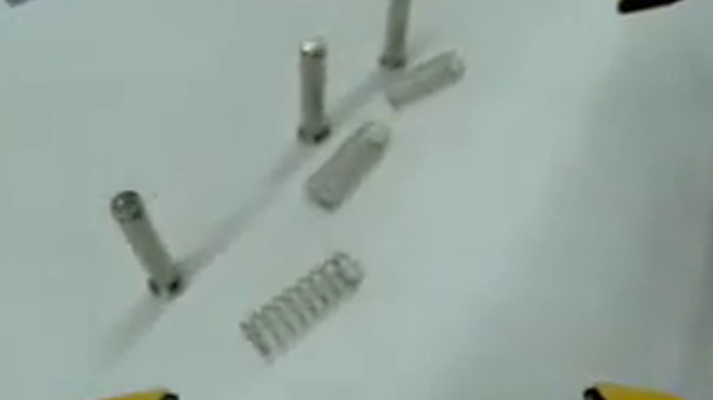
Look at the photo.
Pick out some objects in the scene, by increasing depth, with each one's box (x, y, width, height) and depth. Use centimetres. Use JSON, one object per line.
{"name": "metal rod", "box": [111, 191, 73, 105], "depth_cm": 15.3}
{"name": "metal spring", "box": [240, 252, 125, 106], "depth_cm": 18.9}
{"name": "metal rod", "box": [299, 40, 33, 104], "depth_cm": 24.9}

